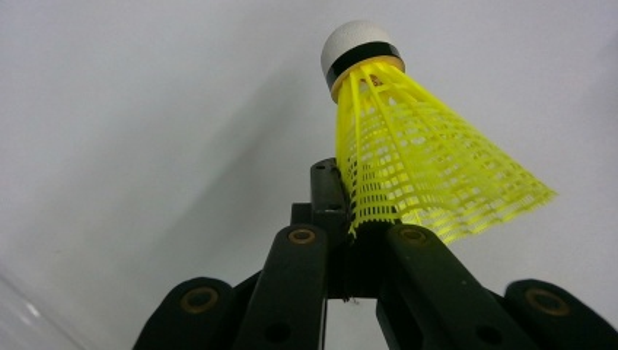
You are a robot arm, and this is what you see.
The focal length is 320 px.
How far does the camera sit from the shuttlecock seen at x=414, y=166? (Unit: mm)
I'd estimate 87 millimetres.
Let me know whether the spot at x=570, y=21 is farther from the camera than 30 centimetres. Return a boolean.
False
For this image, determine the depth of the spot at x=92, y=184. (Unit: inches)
The spot at x=92, y=184 sits about 7 inches away.
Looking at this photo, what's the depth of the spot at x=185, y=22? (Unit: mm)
The spot at x=185, y=22 sits about 199 millimetres away.
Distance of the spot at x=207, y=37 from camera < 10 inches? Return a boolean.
True
